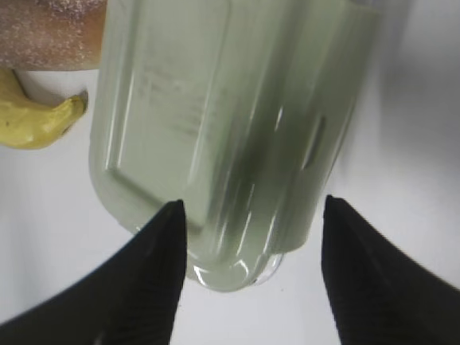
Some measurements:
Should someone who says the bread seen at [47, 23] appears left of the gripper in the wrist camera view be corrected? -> no
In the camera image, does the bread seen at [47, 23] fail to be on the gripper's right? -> yes
